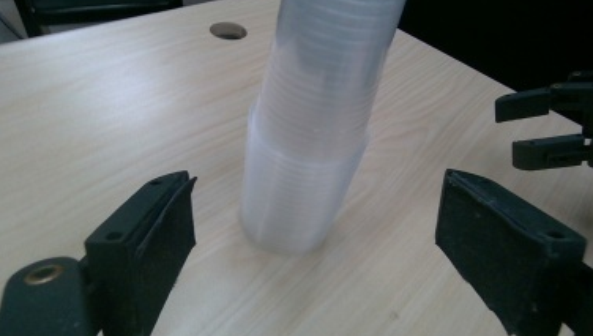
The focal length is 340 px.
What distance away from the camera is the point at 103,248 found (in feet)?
0.203

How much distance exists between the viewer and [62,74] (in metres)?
0.334

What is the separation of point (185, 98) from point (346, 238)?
0.211 m

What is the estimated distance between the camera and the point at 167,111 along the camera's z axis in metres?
0.327

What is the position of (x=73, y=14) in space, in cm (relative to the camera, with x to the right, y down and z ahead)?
(-60.5, -41.5, 89.7)

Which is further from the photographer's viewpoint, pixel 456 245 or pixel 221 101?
pixel 221 101

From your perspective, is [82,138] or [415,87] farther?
[415,87]

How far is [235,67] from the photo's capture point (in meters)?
0.399

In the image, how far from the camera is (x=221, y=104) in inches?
13.71

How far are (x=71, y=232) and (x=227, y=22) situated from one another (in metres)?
0.349

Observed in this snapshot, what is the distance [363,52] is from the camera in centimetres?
15.0

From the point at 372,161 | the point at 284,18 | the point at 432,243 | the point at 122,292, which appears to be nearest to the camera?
the point at 122,292

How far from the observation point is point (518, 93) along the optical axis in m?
0.303

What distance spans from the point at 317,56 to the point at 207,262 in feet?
0.520

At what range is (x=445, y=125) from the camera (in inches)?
15.63

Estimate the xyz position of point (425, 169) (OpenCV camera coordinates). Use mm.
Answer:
(125, 2, 339)

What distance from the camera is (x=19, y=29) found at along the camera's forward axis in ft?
3.858

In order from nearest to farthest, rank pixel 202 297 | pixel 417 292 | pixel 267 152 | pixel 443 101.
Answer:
pixel 267 152, pixel 202 297, pixel 417 292, pixel 443 101

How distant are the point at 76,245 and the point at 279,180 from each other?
0.149 meters

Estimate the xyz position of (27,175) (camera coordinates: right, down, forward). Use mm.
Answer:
(-205, 6, 250)

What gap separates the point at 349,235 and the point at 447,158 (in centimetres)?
15.5

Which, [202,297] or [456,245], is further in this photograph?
[202,297]

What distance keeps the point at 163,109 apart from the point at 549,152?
32.1 cm
